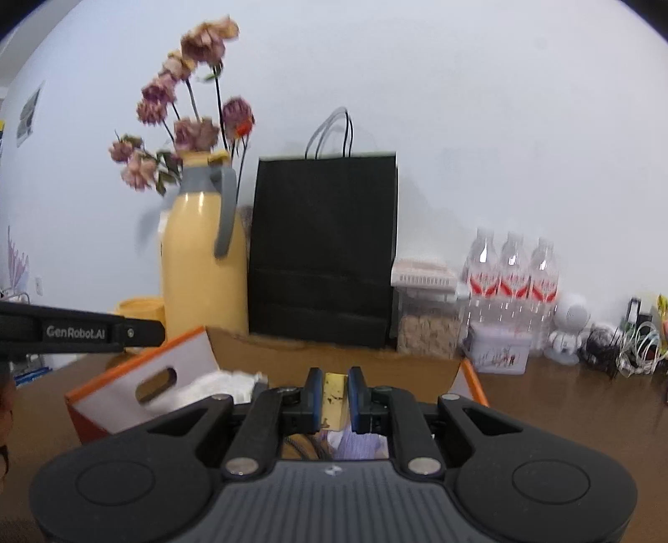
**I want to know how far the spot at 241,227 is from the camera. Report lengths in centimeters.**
Approximately 45.0 centimeters.

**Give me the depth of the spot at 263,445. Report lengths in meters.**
Depth: 0.063 meters.

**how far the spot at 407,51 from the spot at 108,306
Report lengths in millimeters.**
approx 1113 millimeters

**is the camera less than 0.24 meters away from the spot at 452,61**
nope

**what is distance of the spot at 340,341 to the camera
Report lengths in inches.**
Estimated at 20.3 inches.

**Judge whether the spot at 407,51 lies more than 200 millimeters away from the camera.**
yep

